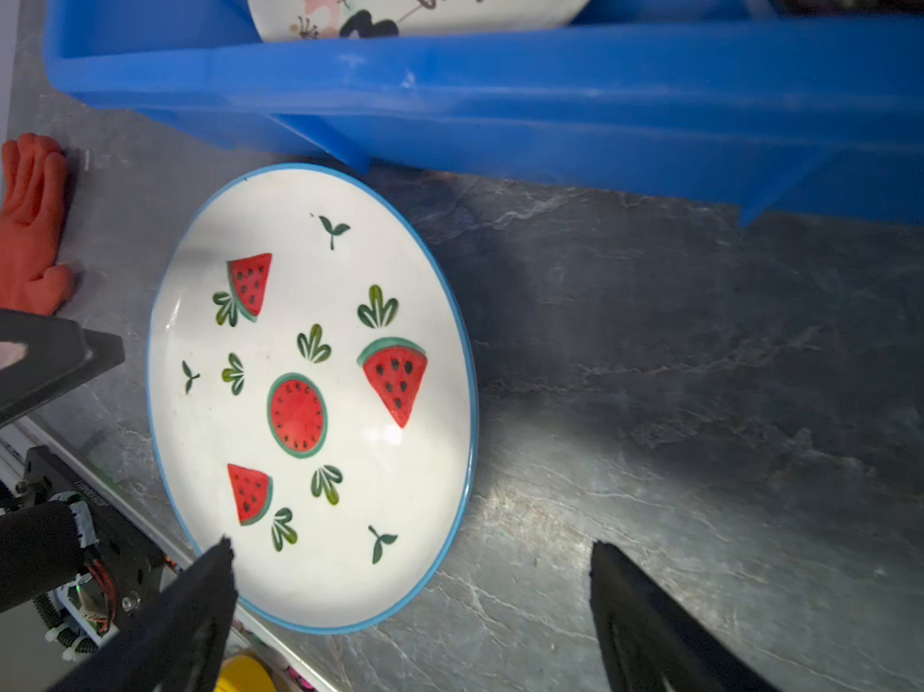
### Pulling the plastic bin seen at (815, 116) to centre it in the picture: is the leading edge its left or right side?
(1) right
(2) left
2

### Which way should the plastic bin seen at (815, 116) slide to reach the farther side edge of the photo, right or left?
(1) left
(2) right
1

